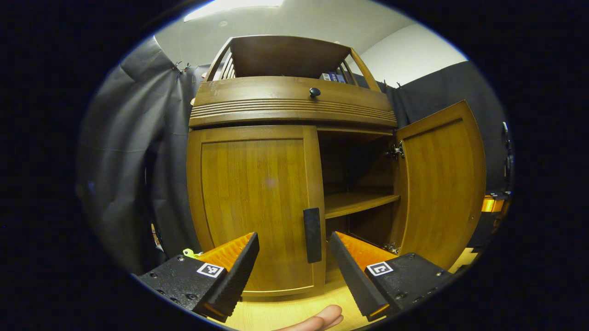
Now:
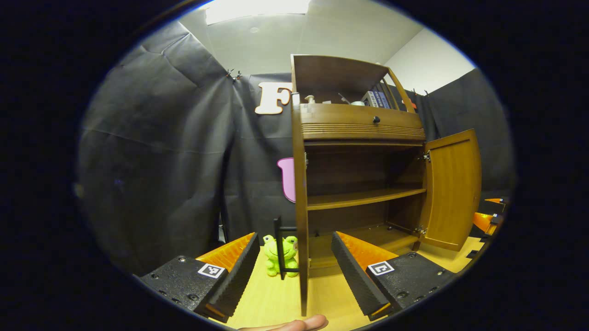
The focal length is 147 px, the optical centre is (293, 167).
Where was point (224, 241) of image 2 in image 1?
[162, 247]
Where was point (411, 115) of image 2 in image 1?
[375, 94]
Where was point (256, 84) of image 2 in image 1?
[199, 75]
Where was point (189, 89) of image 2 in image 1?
[126, 85]
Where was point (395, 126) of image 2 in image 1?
[347, 104]
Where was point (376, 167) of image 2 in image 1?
[330, 165]
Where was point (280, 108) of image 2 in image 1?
hidden
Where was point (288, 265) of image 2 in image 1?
hidden
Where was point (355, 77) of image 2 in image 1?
[307, 59]
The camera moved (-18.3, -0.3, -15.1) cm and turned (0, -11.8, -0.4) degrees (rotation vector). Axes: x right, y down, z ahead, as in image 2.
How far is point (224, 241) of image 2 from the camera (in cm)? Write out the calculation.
Match in image 1: (162, 247)
Lens distortion: too large to triangulate
Estimated depth ≈ 65.9 cm
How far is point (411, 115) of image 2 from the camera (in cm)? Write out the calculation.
Match in image 1: (375, 94)
Lens distortion: too large to triangulate
Estimated depth ≈ 44.4 cm
